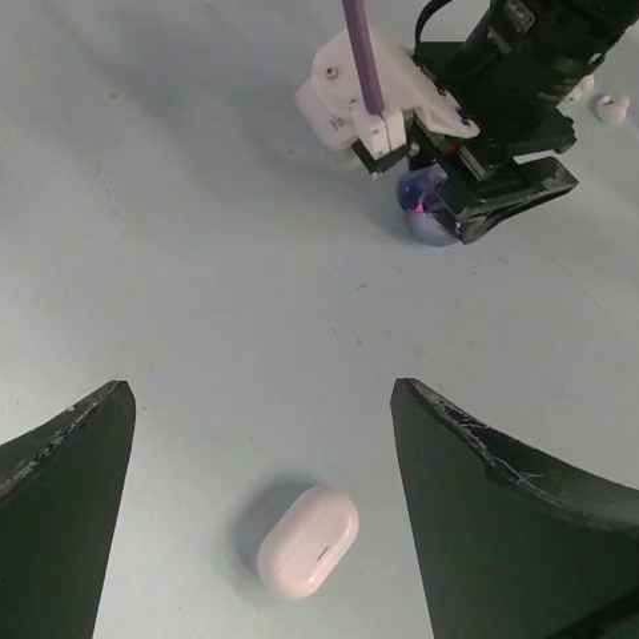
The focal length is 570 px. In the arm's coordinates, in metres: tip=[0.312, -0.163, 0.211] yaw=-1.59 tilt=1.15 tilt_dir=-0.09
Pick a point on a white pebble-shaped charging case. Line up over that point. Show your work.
White pebble-shaped charging case: pixel (304, 546)
Where the gripper would land: (215, 444)
Offset right in the picture ≈ 0.048 m
Offset up in the picture ≈ -0.056 m
Picture right, in the arm's axes = (cos(yaw), sin(yaw)) = (cos(-1.59), sin(-1.59)) = (-0.019, -1.000)
Picture up, in the arm's axes = (-sin(yaw), cos(yaw)) = (1.000, -0.019)
Move = offset right * picture right + offset up * picture up = 0.048 * (-0.019, -1.000) + (-0.056) * (1.000, -0.019) = (-0.057, -0.047) m
New position = tip + move = (0.312, -0.163) + (-0.057, -0.047) = (0.255, -0.210) m
Distance to move = sqrt((-0.057)^2 + (-0.047)^2) = 0.074 m
Lined up already (within 0.02 m)? 0.074 >= 0.02, so no
